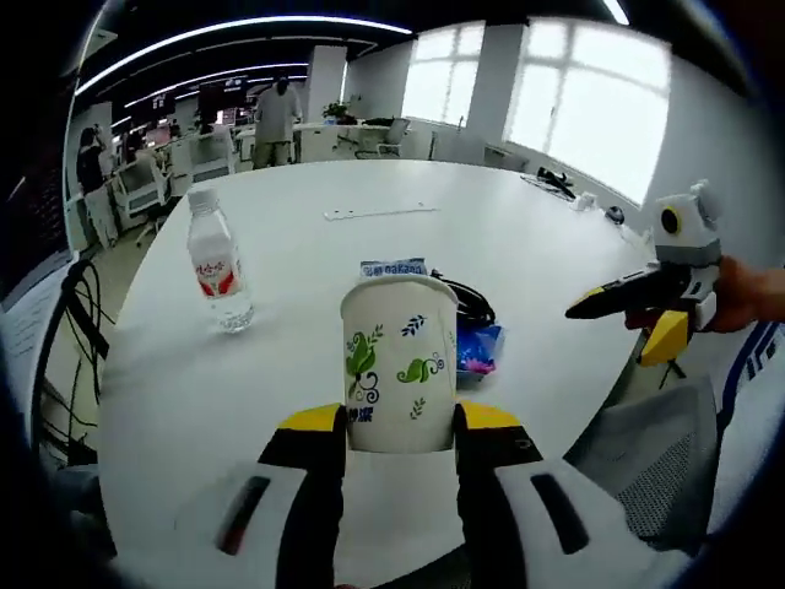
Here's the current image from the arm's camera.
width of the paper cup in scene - 5.2 cm.
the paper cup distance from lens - 11.3 cm.
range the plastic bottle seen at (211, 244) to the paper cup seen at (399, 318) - 21.3 cm.
